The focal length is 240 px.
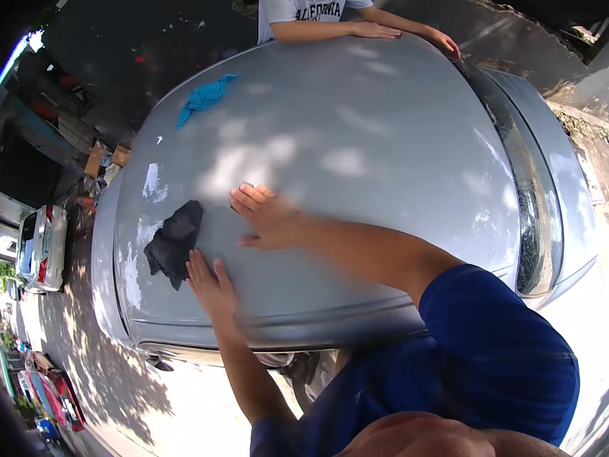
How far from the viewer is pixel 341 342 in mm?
464

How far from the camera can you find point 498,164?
409mm

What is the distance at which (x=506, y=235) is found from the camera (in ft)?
1.299

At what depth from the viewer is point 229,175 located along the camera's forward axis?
0.540 metres

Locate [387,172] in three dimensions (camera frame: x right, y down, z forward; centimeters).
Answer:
(16.9, -11.6, 45.1)

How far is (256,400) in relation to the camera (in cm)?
36.1

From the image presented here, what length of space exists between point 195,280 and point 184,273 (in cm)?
5.7

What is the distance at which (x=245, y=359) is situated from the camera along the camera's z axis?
0.409 metres

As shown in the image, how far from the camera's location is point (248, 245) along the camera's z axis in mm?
466

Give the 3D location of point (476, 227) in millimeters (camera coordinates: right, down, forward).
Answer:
(369, -4, 409)

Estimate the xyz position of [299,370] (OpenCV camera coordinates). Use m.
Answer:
(-0.037, 0.647, 0.933)

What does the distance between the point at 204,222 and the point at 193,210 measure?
0.172 feet

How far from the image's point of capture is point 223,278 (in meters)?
0.470

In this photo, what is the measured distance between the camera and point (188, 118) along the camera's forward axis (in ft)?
2.111
